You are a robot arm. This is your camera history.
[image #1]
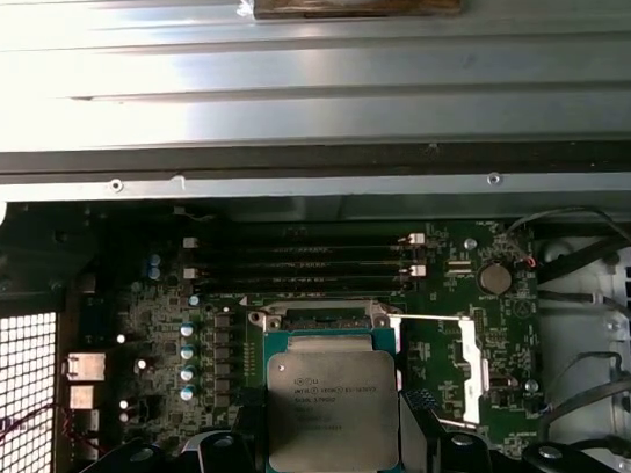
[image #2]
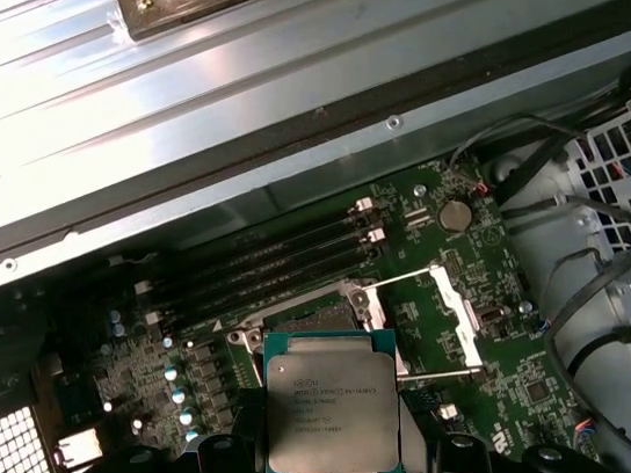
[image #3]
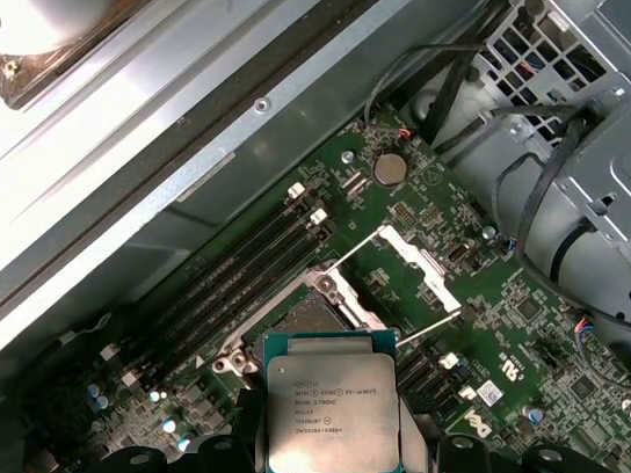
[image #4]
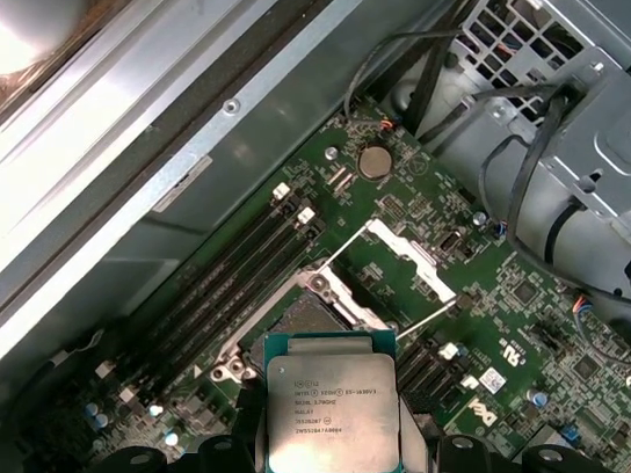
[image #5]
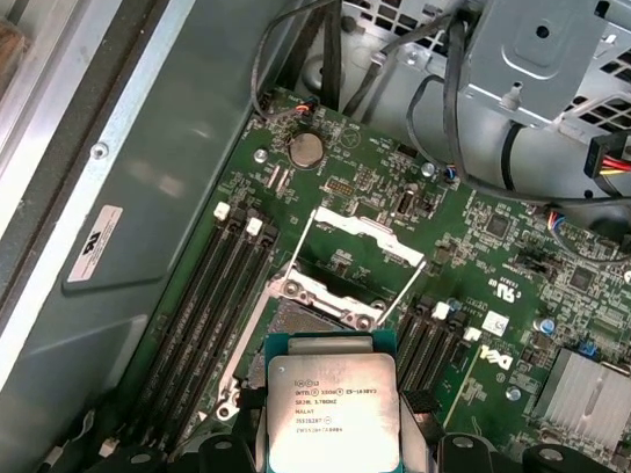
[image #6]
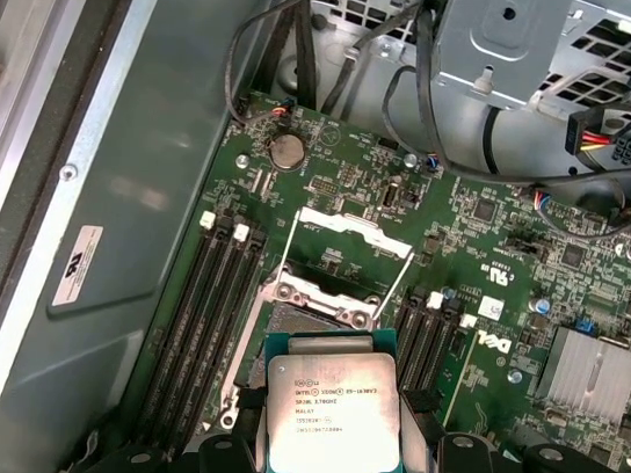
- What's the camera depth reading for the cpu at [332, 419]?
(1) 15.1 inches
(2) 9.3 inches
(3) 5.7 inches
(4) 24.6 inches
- (3) 5.7 inches
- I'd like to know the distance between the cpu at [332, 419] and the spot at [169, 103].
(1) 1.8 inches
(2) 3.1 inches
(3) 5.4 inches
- (3) 5.4 inches
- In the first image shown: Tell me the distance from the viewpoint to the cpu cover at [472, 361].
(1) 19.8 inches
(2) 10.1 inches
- (2) 10.1 inches
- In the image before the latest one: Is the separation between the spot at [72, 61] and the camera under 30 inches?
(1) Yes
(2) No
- (1) Yes
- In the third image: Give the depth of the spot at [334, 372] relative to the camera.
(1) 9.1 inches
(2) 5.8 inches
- (2) 5.8 inches
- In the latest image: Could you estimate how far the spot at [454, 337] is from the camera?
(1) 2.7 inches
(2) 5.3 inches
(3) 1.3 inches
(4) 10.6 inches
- (4) 10.6 inches
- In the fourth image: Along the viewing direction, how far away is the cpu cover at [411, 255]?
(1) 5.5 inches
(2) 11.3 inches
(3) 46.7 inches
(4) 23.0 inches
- (2) 11.3 inches
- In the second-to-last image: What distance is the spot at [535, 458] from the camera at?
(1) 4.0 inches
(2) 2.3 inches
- (1) 4.0 inches
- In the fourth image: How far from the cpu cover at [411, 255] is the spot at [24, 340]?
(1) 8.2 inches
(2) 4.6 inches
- (1) 8.2 inches
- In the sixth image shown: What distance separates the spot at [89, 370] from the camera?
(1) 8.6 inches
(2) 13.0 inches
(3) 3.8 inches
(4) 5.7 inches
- (1) 8.6 inches
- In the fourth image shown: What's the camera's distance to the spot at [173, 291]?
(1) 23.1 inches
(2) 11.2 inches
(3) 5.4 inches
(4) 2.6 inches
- (2) 11.2 inches
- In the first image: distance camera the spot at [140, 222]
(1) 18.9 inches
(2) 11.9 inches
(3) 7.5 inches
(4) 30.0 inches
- (2) 11.9 inches
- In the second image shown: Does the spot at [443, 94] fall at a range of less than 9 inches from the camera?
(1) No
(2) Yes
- (2) Yes
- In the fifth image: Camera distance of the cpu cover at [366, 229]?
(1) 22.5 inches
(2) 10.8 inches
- (2) 10.8 inches
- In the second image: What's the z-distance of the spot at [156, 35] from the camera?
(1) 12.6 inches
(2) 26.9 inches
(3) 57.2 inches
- (1) 12.6 inches
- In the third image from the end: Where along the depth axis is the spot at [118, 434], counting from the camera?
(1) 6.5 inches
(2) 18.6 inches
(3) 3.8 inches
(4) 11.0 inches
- (4) 11.0 inches
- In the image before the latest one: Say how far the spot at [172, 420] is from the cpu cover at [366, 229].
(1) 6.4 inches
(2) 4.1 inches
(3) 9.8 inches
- (1) 6.4 inches
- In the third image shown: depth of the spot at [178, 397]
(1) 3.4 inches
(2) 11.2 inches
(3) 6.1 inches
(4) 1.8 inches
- (2) 11.2 inches
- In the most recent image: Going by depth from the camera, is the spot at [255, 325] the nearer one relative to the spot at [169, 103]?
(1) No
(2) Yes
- (1) No
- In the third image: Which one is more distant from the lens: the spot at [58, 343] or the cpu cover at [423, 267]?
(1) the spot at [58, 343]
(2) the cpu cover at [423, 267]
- (2) the cpu cover at [423, 267]
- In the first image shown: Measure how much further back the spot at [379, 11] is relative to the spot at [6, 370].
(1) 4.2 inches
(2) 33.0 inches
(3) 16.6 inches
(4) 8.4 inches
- (1) 4.2 inches
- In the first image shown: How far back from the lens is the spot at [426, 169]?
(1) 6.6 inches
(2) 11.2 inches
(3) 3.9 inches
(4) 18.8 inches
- (1) 6.6 inches
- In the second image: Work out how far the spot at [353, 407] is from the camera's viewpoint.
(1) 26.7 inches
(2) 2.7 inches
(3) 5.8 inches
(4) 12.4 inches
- (3) 5.8 inches
